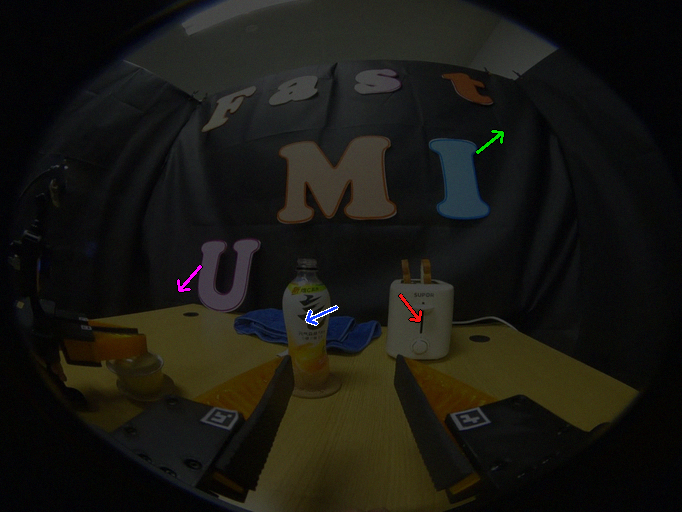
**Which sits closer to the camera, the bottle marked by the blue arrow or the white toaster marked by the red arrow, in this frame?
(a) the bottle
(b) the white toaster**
(a)

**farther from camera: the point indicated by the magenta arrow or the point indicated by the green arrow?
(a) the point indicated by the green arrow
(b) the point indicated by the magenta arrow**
(b)

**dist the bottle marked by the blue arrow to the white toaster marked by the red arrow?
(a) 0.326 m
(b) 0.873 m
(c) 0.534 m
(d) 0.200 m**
(d)

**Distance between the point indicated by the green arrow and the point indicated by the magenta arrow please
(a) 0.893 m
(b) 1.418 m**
(b)

